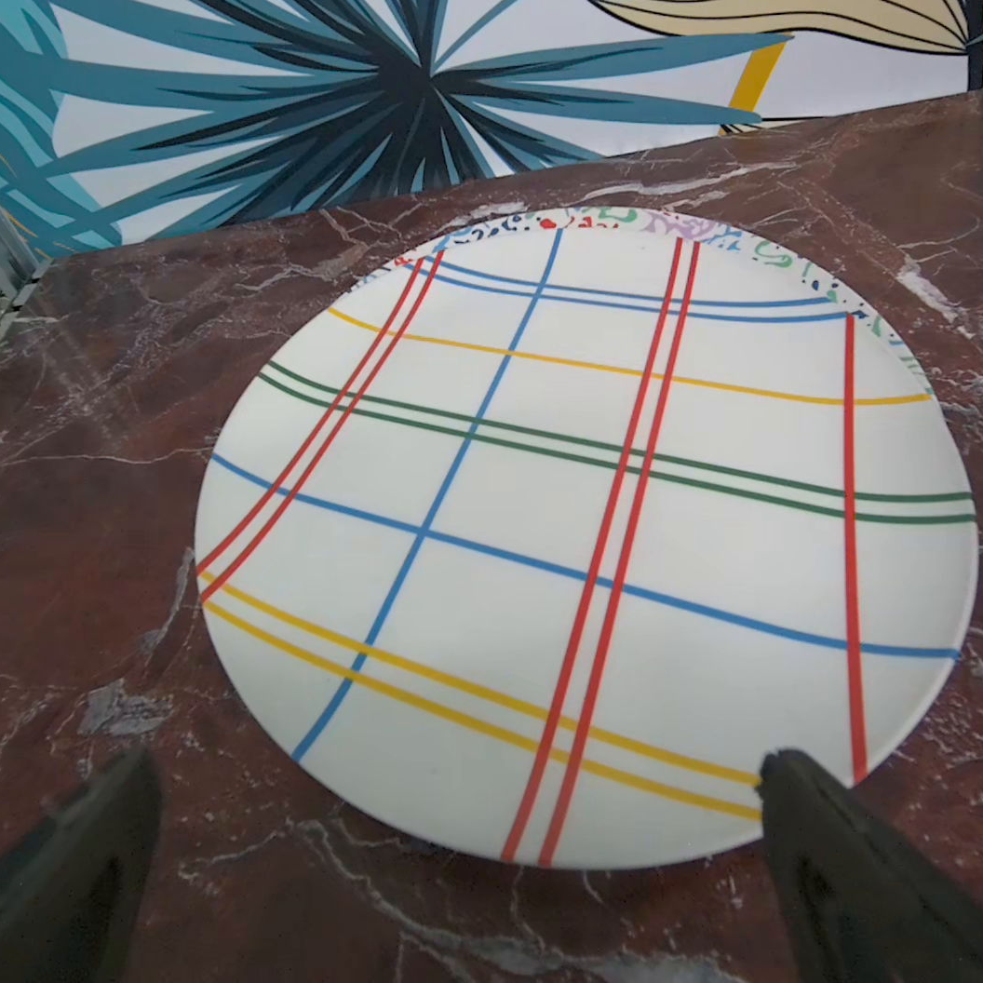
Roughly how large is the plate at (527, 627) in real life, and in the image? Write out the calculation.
True size ≈ 24.0 cm
Opposite edges: (263, 726), (912, 358)
Apparent size = √((912 - 263)² + (726 - 358)²) = 746 px
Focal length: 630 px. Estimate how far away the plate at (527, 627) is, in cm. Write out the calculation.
Distance from the camera = focal length × true size / apparent size = 630 × 24.0 / 746 = 20.3 cm
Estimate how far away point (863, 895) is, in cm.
7.2
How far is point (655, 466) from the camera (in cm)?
21.9
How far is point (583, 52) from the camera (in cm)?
38.2
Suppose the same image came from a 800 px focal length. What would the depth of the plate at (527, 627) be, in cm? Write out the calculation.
Distance from the camera = focal length × true size / apparent size = 800 × 24.0 / 746 = 25.7 cm
